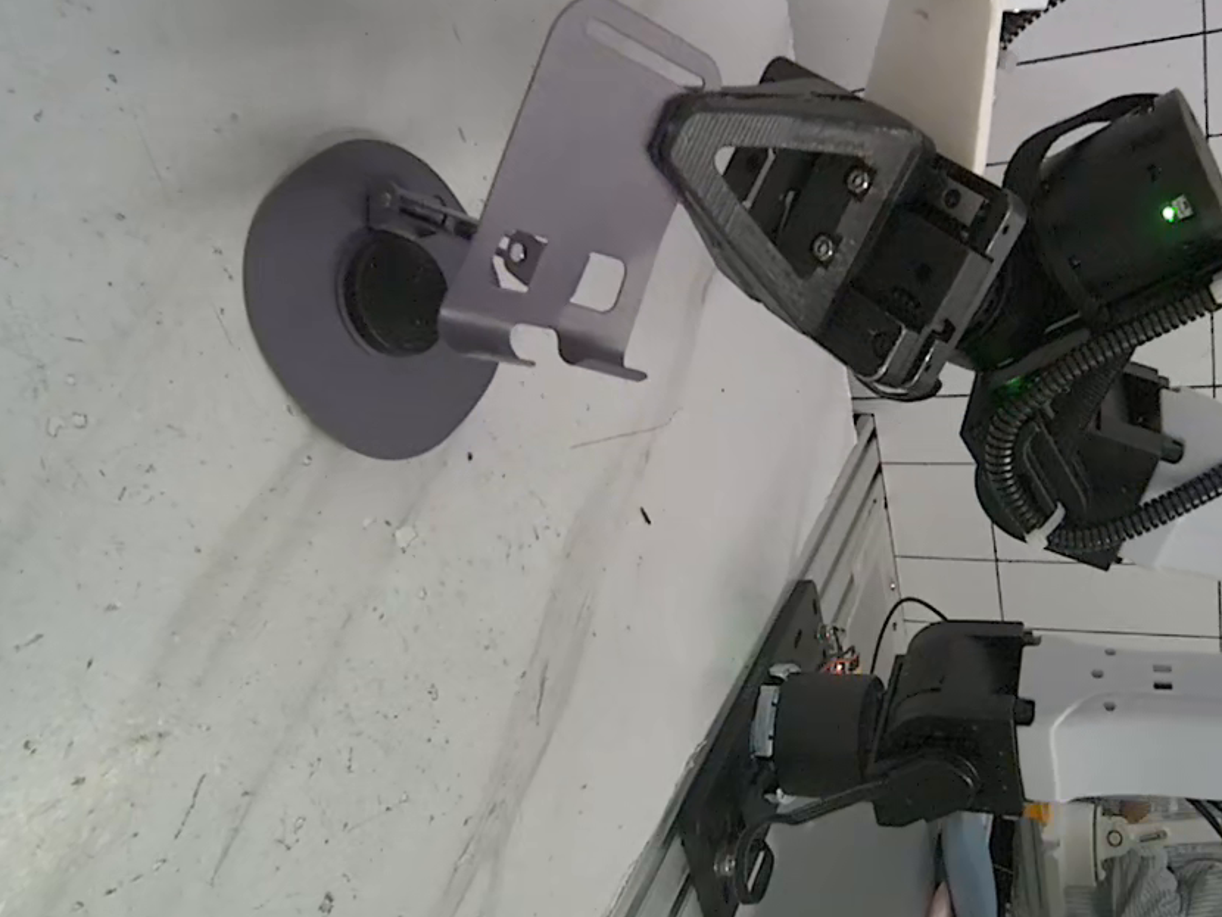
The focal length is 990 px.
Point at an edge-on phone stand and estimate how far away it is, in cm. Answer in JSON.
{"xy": [393, 290], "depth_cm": 30.0}
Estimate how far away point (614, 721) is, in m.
0.418
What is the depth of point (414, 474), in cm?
31.0
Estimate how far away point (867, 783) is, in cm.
49.9
